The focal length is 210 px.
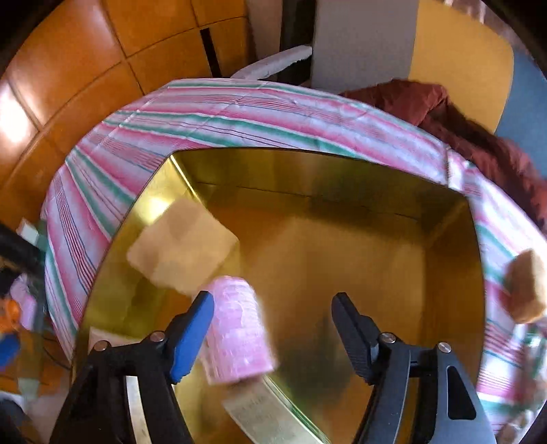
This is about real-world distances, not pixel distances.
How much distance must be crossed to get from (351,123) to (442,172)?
13.8 cm

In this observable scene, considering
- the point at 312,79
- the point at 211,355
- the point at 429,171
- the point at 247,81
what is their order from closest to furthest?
the point at 211,355 → the point at 429,171 → the point at 247,81 → the point at 312,79

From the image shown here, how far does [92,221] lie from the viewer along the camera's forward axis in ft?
0.75

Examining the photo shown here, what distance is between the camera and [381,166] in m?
0.13

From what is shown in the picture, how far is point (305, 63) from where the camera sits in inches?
24.34

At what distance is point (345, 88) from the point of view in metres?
0.62

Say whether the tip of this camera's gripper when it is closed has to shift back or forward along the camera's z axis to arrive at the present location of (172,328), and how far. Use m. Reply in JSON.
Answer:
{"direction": "back", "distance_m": 0.051}

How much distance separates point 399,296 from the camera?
0.455 feet

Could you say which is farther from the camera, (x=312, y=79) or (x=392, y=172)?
(x=312, y=79)

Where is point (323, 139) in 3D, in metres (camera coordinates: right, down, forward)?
(0.061, -0.120, 0.228)

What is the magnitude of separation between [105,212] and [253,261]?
238mm

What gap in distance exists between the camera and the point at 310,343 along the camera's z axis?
0.14 meters

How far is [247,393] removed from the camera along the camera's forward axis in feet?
0.32

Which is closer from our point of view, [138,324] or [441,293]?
[441,293]

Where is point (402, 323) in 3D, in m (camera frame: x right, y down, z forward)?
(0.100, 0.065, 0.129)

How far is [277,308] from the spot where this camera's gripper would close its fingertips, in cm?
2.5

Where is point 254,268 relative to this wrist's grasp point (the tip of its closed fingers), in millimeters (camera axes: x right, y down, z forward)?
(-15, -13, 36)

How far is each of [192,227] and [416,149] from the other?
0.909 ft

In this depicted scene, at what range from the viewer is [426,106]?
0.26m

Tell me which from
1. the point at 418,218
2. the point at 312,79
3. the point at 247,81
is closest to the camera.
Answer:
the point at 418,218

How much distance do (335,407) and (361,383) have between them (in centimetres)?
2.5

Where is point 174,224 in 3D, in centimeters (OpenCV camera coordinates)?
(-6.4, -0.9, 12.7)

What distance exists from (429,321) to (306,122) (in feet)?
0.88

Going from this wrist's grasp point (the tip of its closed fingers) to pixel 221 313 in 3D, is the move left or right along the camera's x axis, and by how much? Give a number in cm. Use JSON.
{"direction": "left", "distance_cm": 3.1}

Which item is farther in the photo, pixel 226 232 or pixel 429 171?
pixel 429 171

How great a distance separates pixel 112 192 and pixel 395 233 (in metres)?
0.37

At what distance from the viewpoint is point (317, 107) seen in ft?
0.87
